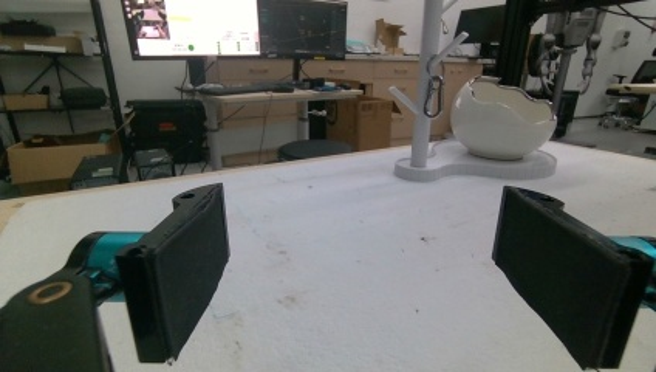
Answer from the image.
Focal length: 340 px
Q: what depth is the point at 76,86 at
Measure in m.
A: 2.27m
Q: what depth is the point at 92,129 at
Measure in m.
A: 2.33m
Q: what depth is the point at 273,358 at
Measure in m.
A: 0.17m
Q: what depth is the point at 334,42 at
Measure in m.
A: 1.64m
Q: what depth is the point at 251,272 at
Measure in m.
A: 0.25m
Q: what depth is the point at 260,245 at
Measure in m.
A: 0.29m
